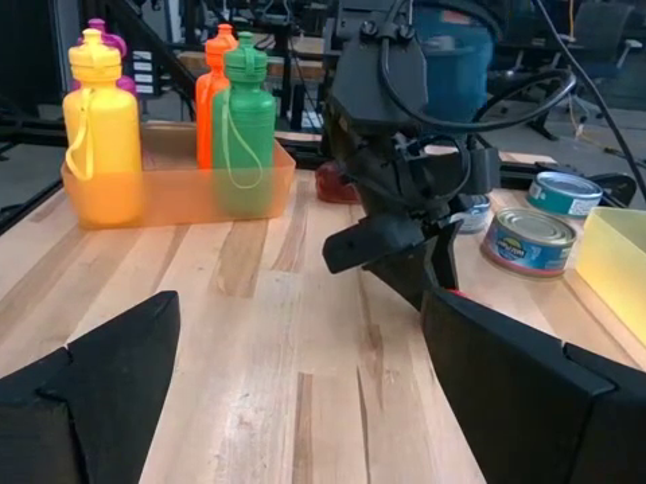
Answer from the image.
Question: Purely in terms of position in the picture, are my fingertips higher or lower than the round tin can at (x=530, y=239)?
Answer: In the picture, the fingertips appear lower than the round tin can at (x=530, y=239).

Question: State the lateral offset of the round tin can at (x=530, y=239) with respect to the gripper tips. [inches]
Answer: Estimate: 10 inches right.

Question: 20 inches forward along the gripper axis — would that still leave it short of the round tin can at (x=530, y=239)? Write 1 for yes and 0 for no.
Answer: 0

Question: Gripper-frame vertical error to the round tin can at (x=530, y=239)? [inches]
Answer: Move the gripper 4 inches down.

